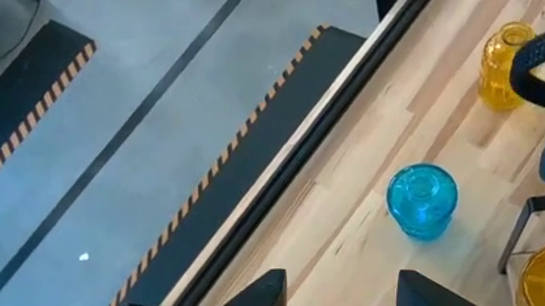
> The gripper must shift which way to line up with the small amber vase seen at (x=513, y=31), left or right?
right
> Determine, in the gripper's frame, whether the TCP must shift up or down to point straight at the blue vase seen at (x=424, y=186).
down
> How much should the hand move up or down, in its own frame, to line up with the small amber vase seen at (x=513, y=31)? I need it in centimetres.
up 8.7
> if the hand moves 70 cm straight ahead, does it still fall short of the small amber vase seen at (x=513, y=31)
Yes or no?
No
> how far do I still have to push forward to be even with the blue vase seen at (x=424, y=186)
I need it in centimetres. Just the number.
30.3
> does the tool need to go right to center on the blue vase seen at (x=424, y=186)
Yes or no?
Yes
